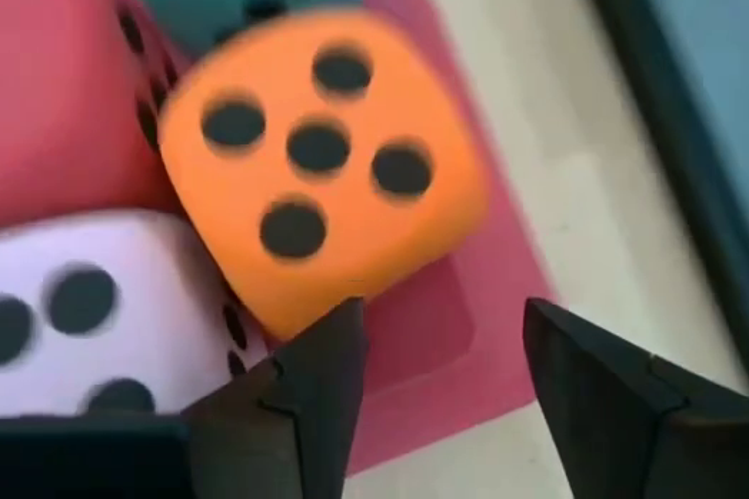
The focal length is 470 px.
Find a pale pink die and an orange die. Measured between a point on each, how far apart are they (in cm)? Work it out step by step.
Pale pink die: at (67, 313), depth ≈ 11.0 cm
Orange die: at (315, 155), depth ≈ 12.3 cm
Offset across the image ≈ 7.0 cm
Depth offset = 12.3 − 11.0 = 1.3 cm
Distance = √(offset across the image² + depth offset²) = √(7.0² + 1.3²) = 7.1 cm
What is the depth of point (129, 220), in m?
0.121
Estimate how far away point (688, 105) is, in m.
0.213
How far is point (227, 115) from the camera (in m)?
0.124
